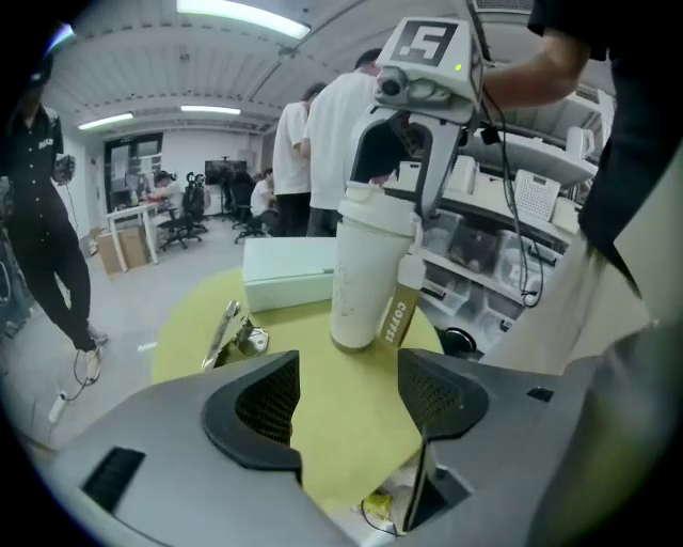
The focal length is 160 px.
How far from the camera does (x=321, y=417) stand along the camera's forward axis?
136 millimetres

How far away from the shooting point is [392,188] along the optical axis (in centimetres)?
113.7

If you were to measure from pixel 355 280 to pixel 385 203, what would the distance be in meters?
0.075

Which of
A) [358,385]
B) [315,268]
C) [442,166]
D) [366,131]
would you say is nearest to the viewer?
[442,166]

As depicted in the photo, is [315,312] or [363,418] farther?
[315,312]

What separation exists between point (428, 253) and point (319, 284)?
1005 mm

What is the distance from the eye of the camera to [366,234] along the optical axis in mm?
133

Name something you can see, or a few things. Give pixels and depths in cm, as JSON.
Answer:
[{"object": "tan strap", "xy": [394, 316], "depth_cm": 16.1}]

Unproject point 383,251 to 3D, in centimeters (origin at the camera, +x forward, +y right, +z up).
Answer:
(13.6, 3.2, 1.7)

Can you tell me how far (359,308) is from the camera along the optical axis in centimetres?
17.0

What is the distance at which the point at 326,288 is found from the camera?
30.2 centimetres

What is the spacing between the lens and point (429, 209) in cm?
12.2

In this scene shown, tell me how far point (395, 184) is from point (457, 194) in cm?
45.0

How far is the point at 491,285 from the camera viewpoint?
77.4 centimetres

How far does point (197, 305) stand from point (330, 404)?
0.282 metres

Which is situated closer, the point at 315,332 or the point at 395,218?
the point at 395,218

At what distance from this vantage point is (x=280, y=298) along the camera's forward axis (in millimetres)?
258

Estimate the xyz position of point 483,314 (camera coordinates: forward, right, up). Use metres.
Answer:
(0.841, 0.896, -0.283)
